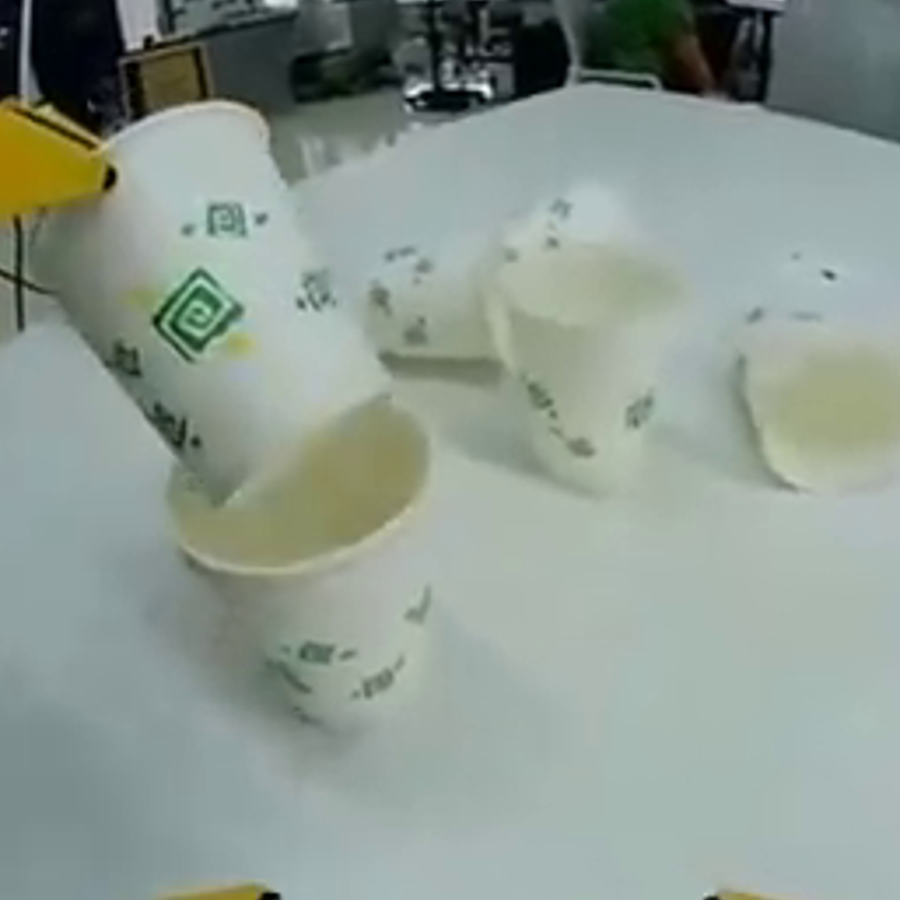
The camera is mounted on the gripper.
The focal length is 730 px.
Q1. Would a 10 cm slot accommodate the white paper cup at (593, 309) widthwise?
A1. Yes.

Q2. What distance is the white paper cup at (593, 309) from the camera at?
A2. 27.2 cm.

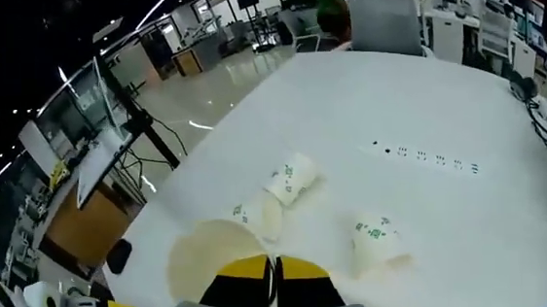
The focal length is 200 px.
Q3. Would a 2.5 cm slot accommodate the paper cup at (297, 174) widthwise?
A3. No.

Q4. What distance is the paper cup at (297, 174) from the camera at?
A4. 32.4 cm.

